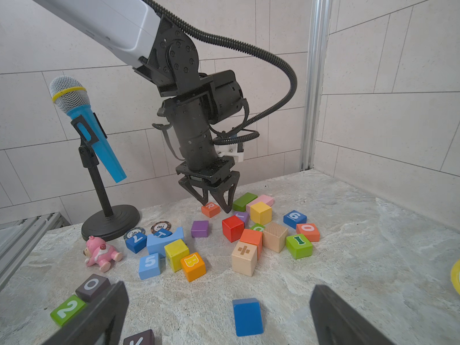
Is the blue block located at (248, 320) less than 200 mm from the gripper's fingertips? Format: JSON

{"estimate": true}

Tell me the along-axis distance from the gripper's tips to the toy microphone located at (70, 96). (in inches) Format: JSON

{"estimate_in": 11}

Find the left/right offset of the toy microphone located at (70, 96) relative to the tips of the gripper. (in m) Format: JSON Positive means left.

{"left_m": 0.25}

